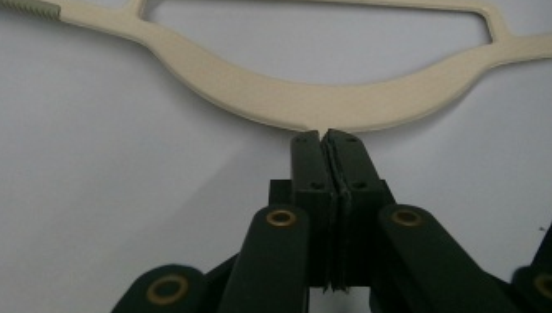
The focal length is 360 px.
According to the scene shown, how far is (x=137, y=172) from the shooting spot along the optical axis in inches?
4.83

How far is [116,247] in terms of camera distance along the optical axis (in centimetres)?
11.4

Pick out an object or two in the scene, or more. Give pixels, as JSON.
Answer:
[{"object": "hanger", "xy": [325, 107]}]

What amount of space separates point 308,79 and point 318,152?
0.053 metres

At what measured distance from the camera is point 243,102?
0.116m

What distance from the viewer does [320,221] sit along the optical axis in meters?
0.078

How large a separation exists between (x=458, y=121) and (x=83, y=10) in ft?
0.501

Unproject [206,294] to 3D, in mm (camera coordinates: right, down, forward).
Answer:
(-11, 22, 57)

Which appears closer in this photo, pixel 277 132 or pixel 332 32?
pixel 277 132

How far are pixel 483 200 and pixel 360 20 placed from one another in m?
0.084

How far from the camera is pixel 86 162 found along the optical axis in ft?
0.407

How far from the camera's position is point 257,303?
0.168 feet

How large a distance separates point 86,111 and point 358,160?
0.101 meters

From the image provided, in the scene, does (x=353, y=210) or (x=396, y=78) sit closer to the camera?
(x=353, y=210)

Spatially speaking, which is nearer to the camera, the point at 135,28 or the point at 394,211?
the point at 394,211

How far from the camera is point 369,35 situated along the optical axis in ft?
0.470

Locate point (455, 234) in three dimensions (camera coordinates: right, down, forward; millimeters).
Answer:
(58, 25, 115)

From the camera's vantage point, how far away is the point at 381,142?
0.378 feet
